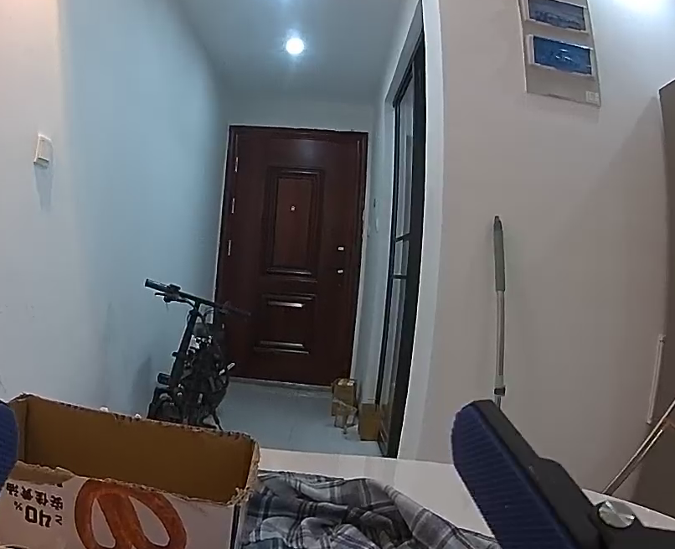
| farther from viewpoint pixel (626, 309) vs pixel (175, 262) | pixel (175, 262) |
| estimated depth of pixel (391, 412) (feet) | 9.3 |
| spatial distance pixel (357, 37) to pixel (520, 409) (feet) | 8.0 |
